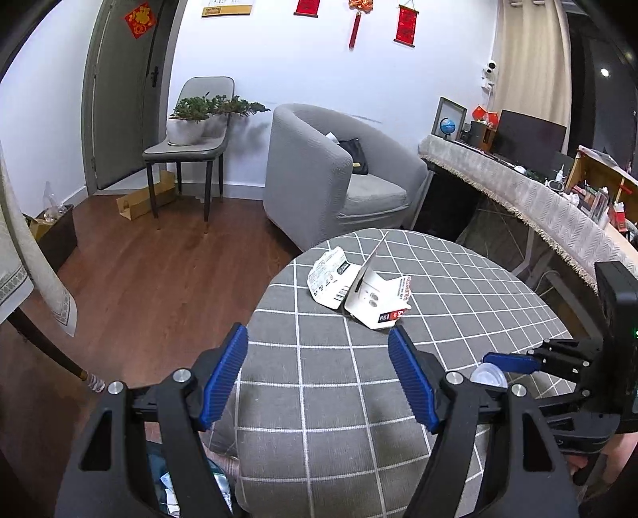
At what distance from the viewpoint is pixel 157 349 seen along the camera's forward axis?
63.4cm

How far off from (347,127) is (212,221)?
95.0cm

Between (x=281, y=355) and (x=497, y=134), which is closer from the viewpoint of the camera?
(x=281, y=355)

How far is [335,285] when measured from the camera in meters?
0.238

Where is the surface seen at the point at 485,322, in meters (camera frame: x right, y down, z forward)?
(0.197, 0.069, 0.232)

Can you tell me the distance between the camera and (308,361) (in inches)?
6.57

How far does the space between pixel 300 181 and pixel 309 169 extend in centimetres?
8.2

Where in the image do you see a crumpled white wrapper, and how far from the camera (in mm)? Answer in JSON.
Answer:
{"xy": [333, 279], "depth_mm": 243}

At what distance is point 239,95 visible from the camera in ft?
3.862

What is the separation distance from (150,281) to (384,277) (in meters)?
0.968

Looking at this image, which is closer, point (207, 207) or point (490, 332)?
point (490, 332)

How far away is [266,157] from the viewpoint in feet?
4.786

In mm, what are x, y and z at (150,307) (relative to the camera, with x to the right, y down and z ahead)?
(-622, 160, 754)

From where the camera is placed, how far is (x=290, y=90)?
119.8 cm

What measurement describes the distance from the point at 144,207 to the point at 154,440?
4.314ft

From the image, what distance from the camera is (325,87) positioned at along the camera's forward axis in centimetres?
120.3

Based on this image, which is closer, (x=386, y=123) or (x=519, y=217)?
(x=519, y=217)

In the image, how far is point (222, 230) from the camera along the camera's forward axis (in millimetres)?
1240
